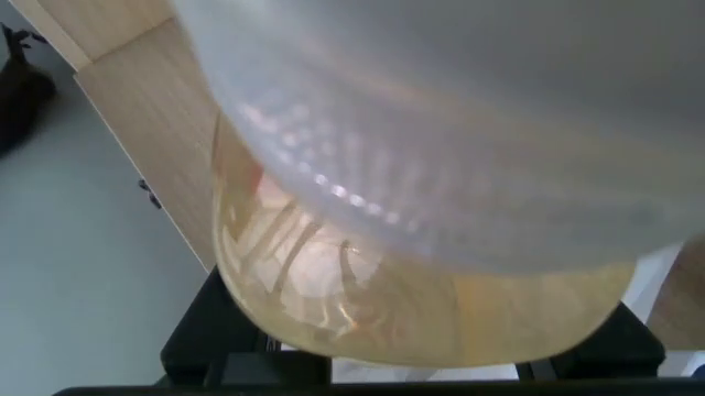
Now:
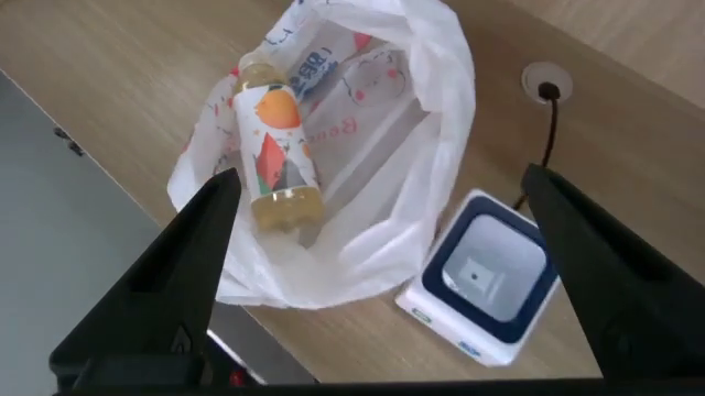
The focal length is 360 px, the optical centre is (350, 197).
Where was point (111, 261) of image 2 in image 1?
[162, 306]
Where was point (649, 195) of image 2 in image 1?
out of view
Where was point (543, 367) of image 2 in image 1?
out of view
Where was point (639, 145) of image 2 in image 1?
out of view
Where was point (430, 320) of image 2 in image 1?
out of view
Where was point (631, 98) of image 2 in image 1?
out of view
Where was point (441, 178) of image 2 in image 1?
out of view
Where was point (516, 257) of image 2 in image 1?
out of view
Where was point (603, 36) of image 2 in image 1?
out of view
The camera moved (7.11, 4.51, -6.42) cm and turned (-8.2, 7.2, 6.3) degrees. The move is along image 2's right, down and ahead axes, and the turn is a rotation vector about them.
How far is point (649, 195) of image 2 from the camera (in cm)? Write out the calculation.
Same point in image 1: out of view, so can't triangulate
Depth by eye: about 36.0 cm
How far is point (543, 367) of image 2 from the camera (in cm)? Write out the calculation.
Same point in image 1: out of view, so can't triangulate
Depth by eye: about 30.7 cm
